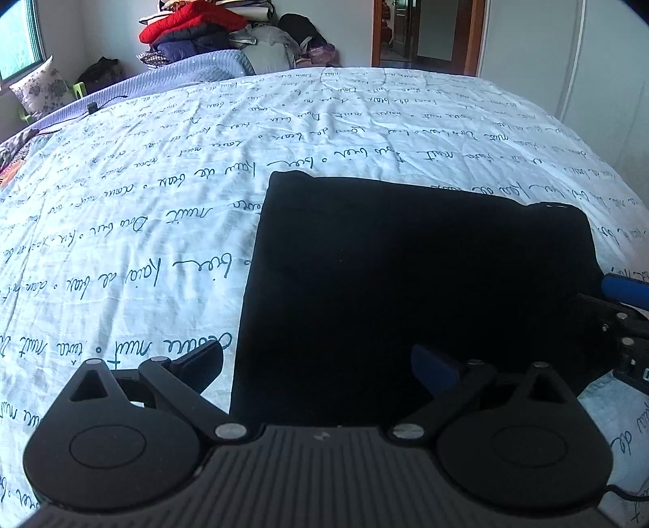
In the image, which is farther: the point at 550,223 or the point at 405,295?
the point at 550,223

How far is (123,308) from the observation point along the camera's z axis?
19.2 centimetres

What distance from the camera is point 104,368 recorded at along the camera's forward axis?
7.5 cm

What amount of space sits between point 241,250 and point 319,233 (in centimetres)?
6.3

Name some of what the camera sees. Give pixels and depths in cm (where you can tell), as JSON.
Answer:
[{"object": "black pants", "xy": [405, 284], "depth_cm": 17.3}, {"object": "white bedspread", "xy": [162, 182], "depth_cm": 29.4}, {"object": "red jacket", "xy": [187, 24]}]

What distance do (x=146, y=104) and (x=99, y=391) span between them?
738mm

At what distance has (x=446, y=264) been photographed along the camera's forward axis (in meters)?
0.180

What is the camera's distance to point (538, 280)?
165mm

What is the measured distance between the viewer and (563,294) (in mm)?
155

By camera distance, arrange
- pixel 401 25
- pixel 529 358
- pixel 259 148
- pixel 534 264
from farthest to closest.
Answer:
pixel 401 25
pixel 259 148
pixel 534 264
pixel 529 358

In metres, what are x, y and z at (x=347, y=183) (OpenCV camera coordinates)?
(0.021, -0.072, 0.240)

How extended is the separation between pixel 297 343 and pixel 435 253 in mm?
105

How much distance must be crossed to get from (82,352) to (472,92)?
74.2 centimetres

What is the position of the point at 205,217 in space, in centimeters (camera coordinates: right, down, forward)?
(-10.2, -4.8, 25.1)

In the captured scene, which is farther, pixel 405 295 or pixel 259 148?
pixel 259 148

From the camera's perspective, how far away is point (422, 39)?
285.8cm

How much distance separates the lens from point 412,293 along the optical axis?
0.169 meters

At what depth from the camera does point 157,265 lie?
0.217 m
